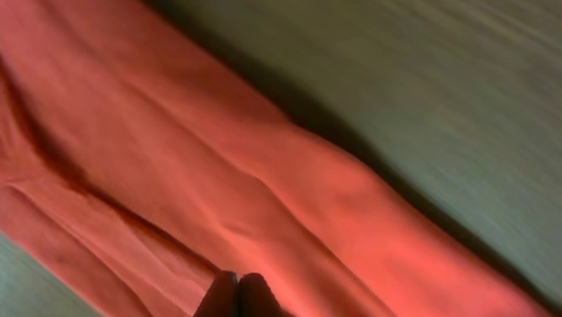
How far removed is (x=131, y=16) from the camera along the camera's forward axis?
177 millimetres

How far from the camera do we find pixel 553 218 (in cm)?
18.1

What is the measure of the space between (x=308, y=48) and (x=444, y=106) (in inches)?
2.43

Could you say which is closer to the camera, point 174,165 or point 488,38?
point 488,38

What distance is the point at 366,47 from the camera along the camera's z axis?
0.17 metres

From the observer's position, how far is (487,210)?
184 millimetres

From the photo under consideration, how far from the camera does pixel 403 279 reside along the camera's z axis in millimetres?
191

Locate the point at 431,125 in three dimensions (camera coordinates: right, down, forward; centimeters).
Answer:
(6.4, -1.4, 17.7)

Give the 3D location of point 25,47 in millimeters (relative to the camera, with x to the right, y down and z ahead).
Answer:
(-127, -55, 183)

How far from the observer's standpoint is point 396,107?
17.7 centimetres

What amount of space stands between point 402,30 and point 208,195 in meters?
0.11

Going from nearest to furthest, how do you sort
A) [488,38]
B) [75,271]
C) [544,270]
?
1. [488,38]
2. [544,270]
3. [75,271]

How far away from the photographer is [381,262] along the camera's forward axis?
0.19 meters

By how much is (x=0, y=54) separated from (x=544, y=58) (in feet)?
0.80

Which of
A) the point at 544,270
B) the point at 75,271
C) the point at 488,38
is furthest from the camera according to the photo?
the point at 75,271

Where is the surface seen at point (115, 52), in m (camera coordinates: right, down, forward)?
(-0.078, -0.050, 0.179)

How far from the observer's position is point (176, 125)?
0.18m

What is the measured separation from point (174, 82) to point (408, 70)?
0.337 ft

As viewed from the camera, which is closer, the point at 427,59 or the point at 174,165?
the point at 427,59

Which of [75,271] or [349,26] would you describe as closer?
[349,26]

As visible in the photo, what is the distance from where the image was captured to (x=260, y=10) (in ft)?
0.57

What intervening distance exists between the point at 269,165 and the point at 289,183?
1.2 cm

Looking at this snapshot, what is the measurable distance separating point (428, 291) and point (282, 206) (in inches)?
3.01
